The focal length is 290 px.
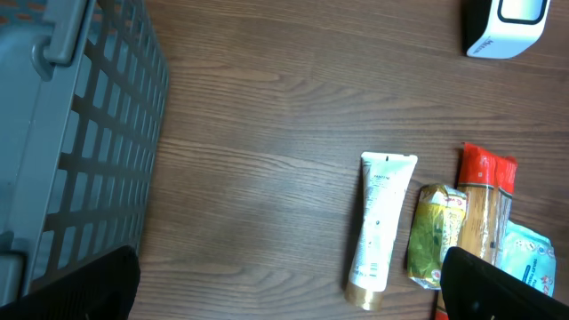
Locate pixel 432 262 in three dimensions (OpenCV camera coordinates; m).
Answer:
(0.194, 0.135, 0.380)

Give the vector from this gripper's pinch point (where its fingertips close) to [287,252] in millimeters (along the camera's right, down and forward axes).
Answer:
(3, 95, 307)

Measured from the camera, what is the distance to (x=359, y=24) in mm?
459

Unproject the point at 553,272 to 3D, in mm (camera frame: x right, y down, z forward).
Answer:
(377, 158, 404)

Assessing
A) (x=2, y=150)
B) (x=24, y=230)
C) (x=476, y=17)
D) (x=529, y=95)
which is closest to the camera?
(x=24, y=230)

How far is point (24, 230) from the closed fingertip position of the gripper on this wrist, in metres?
0.150

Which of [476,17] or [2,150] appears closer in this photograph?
[2,150]

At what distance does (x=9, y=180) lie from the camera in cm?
37.1

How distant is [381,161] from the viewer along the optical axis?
0.408 m

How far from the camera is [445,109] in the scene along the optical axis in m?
0.456

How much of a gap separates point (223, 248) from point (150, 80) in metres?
0.232

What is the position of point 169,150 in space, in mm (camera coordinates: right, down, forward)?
(-164, -14, 403)

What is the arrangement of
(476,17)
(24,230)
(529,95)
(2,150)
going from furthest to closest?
(529,95), (476,17), (2,150), (24,230)

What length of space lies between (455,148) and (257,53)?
34.0cm

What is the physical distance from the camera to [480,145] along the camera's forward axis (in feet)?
1.491

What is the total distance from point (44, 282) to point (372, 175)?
0.353m

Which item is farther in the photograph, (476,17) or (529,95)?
(529,95)

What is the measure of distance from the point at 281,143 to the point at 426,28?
0.310 m

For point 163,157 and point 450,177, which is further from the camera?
point 450,177

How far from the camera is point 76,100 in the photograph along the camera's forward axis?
172mm

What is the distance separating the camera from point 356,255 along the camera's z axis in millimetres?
375

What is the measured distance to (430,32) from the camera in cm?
47.0

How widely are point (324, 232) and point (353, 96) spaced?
208mm

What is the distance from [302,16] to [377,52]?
131 millimetres

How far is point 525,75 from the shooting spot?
0.479 m

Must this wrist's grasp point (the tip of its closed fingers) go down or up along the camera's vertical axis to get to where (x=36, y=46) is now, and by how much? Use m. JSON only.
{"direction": "up", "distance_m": 0.097}

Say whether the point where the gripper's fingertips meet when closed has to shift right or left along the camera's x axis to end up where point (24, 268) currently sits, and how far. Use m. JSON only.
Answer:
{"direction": "left", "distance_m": 0.137}
